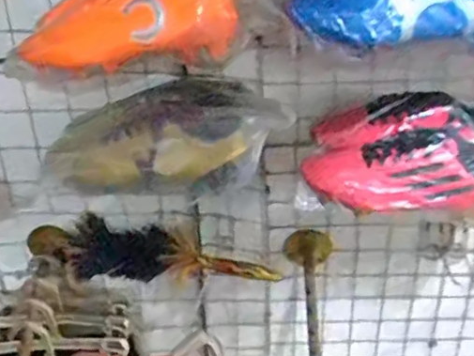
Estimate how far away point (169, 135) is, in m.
0.72
